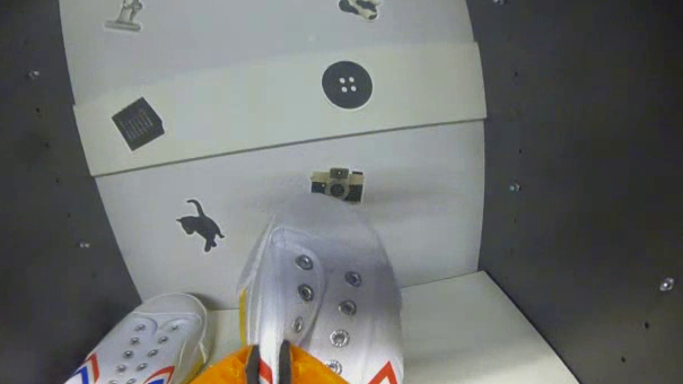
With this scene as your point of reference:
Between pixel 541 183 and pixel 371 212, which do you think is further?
pixel 371 212

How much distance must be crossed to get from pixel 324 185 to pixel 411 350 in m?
0.16

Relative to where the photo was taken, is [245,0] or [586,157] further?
[245,0]

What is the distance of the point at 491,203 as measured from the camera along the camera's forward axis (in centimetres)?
31.1

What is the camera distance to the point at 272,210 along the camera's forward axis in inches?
11.62

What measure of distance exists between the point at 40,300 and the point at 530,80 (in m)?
0.36

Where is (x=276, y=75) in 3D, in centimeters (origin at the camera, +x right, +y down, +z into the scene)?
(-4.6, -10.1, 26.2)

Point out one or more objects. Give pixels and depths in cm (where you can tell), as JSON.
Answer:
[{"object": "white canvas shoe", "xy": [330, 294]}, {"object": "cabinet floor", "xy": [505, 377], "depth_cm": 20.0}, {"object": "white back panel", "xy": [268, 107], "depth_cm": 26.8}]

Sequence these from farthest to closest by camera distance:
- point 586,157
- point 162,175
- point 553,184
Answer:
point 162,175 → point 553,184 → point 586,157

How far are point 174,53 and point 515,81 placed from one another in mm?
256

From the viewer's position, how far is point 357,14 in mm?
256

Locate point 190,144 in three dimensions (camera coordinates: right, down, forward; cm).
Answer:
(-11.6, -4.4, 26.7)

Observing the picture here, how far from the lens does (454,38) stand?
0.27 meters

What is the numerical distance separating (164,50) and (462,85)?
0.785ft

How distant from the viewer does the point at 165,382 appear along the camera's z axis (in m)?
0.17

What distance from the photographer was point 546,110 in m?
0.21

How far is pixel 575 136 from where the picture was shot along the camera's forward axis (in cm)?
19.0

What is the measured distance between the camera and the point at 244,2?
242 millimetres
